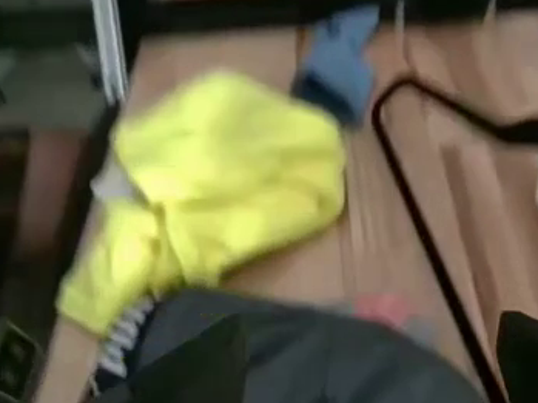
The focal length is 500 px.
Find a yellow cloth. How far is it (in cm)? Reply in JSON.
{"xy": [218, 186], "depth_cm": 37.9}
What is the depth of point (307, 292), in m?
0.39
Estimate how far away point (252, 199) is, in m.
0.39
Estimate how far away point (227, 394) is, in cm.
8.8
